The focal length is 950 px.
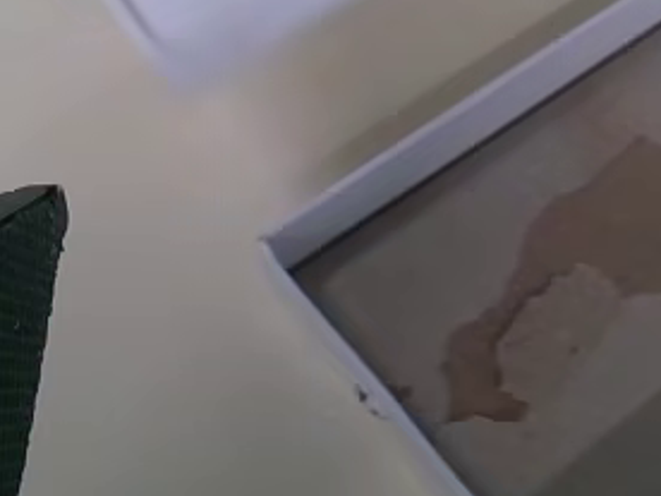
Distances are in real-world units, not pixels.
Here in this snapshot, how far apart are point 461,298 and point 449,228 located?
17mm

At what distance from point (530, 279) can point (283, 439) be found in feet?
0.202

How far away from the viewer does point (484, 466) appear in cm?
18.4

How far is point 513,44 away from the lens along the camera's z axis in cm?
23.7

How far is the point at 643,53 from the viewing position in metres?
0.232

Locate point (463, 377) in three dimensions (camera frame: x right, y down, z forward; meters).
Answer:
(0.026, 0.025, 0.193)

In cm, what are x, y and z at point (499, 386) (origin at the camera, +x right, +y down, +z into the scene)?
(3.3, 2.7, 19.2)

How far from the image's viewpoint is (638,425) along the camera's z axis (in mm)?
186

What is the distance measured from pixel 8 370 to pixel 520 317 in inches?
5.27

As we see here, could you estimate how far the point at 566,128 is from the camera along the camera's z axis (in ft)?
0.730

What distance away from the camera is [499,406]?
0.622 feet

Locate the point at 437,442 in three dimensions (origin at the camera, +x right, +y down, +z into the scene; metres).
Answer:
(0.020, 0.037, 0.187)

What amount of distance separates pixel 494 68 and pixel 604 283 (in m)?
0.063

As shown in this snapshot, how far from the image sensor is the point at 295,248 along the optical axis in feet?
0.687

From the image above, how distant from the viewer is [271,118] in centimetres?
22.9

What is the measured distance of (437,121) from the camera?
216 millimetres
